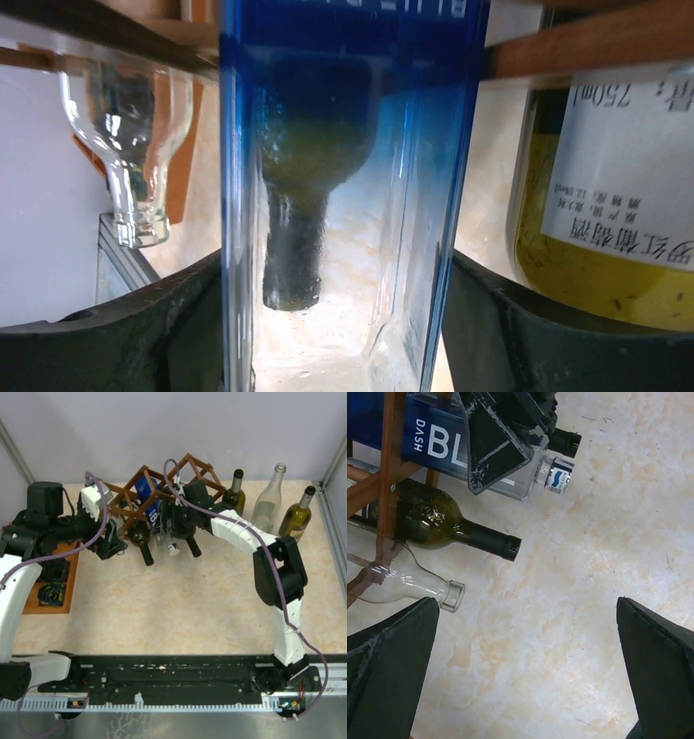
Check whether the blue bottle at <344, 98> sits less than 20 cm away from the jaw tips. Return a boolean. true
